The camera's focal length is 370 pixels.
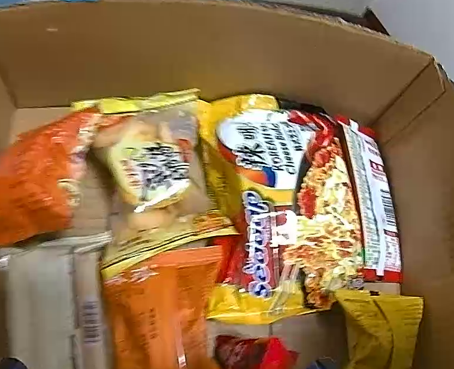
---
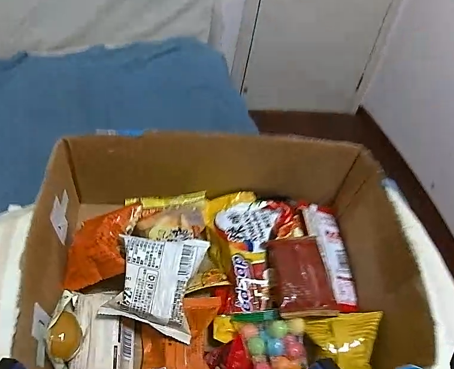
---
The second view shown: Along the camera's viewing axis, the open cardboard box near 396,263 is 34.1 centimeters out.
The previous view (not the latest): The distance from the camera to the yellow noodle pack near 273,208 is 24.8 centimeters.
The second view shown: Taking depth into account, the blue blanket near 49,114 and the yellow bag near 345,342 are 107.5 centimeters apart.
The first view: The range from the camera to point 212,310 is 22.9 centimeters.
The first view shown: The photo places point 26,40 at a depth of 21.4 centimeters.
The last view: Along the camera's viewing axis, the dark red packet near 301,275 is 35.1 centimeters out.
